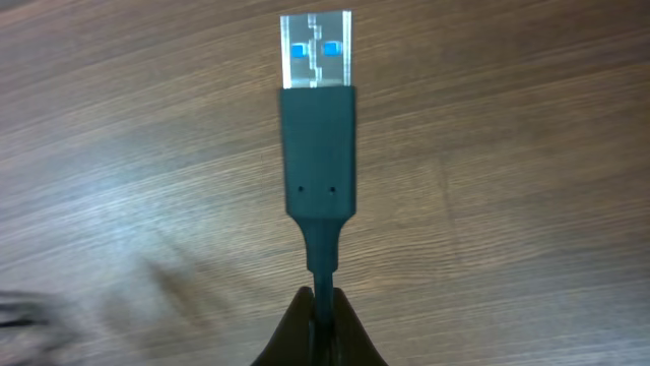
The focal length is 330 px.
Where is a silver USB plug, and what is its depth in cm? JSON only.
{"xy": [317, 32], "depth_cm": 7.4}
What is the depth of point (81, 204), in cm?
32.8
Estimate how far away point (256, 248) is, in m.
0.300
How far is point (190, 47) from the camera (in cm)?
33.0
